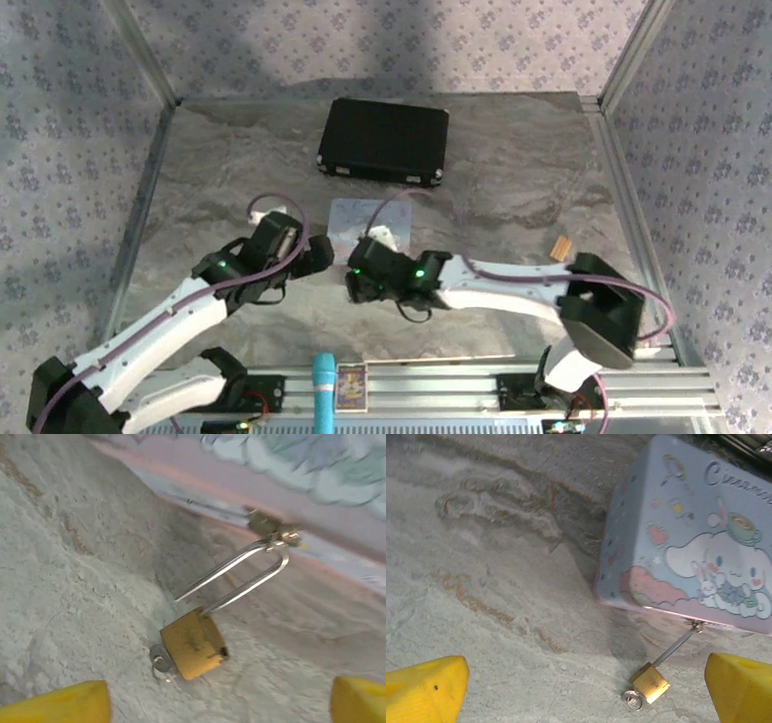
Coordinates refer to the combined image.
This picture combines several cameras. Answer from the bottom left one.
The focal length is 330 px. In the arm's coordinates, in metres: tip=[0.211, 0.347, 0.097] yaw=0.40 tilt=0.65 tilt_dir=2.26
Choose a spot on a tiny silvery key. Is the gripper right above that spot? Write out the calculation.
Tiny silvery key: at (160, 662)
Going straight down, the gripper lands at: (253, 666)
Gap right in the picture ≈ -0.049 m
Gap up in the picture ≈ 0.002 m
Picture right, in the arm's axes = (cos(yaw), sin(yaw)) = (cos(0.40), sin(0.40)) = (0.921, 0.389)
Picture up, in the arm's axes = (-sin(yaw), cos(yaw)) = (-0.389, 0.921)
Move = gap right × picture right + gap up × picture up = -0.049 × (0.921, 0.389) + 0.002 × (-0.389, 0.921) = (-0.046, -0.017) m
New position = tip + move = (0.211, 0.347) + (-0.046, -0.017) = (0.165, 0.330) m
Length of the move = √((-0.046)² + (-0.017)²) = 0.049 m
Lined up (within 0.02 m)? 0.049 ≥ 0.02, so no
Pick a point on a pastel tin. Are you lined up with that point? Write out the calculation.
Pastel tin: at (325, 463)
Going straight down, the gripper lands at: (253, 666)
Gap right in the picture ≈ 0.034 m
Gap up in the picture ≈ 0.068 m
Picture right, in the arm's axes = (cos(yaw), sin(yaw)) = (cos(0.40), sin(0.40)) = (0.921, 0.389)
Picture up, in the arm's axes = (-sin(yaw), cos(yaw)) = (-0.389, 0.921)
Move = gap right × picture right + gap up × picture up = 0.034 × (0.921, 0.389) + 0.068 × (-0.389, 0.921) = (0.005, 0.076) m
New position = tip + move = (0.211, 0.347) + (0.005, 0.076) = (0.216, 0.423) m
Length of the move = √(0.005² + 0.076²) = 0.076 m
Lined up (within 0.02 m)? 0.076 ≥ 0.02, so no
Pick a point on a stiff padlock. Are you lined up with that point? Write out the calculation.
Stiff padlock: at (193, 654)
Going straight down, the gripper lands at: (253, 666)
Gap right in the picture ≈ -0.026 m
Gap up in the picture ≈ 0.007 m
Picture right, in the arm's axes = (cos(yaw), sin(yaw)) = (cos(0.40), sin(0.40)) = (0.921, 0.389)
Picture up, in the arm's axes = (-sin(yaw), cos(yaw)) = (-0.389, 0.921)
Move = gap right × picture right + gap up × picture up = -0.026 × (0.921, 0.389) + 0.007 × (-0.389, 0.921) = (-0.027, -0.004) m
New position = tip + move = (0.211, 0.347) + (-0.027, -0.004) = (0.184, 0.343) m
Length of the move = √((-0.027)² + (-0.004)²) = 0.027 m
Lined up (within 0.02 m)? 0.027 ≥ 0.02, so no
